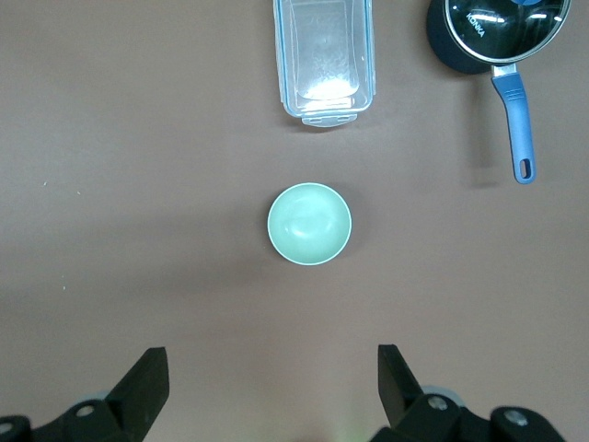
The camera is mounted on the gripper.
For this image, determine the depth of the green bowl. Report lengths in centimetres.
~60.6 cm
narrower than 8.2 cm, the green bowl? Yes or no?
No
